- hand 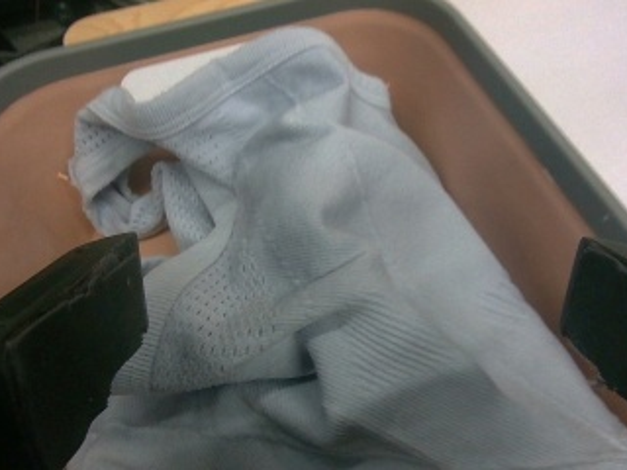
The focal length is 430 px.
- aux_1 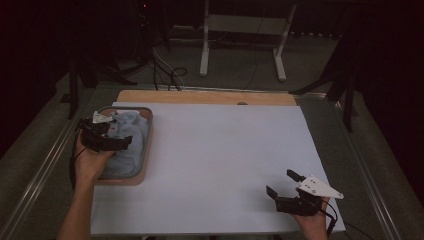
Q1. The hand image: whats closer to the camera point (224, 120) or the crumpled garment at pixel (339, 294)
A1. The crumpled garment at pixel (339, 294).

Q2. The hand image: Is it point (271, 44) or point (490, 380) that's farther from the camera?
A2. Point (271, 44).

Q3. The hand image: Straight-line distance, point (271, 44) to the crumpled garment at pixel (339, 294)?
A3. ~10.4 centimeters.

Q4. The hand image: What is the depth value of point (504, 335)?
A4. ~13.8 centimeters.

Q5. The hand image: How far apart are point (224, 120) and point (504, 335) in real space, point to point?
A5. ~12.5 centimeters.

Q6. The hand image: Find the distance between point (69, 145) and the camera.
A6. ~18.7 centimeters.

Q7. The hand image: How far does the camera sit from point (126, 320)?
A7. ~7.9 centimeters.

